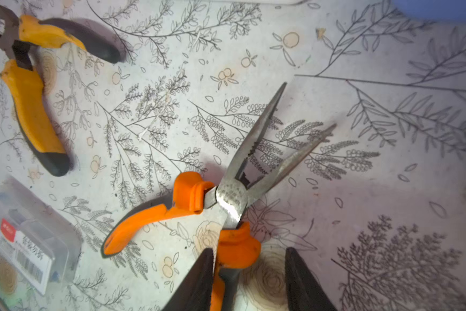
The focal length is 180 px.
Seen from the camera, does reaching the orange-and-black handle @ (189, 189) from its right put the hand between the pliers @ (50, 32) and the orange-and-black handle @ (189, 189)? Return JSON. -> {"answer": "no"}
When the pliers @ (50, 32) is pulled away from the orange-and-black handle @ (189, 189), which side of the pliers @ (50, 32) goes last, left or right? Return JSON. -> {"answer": "right"}
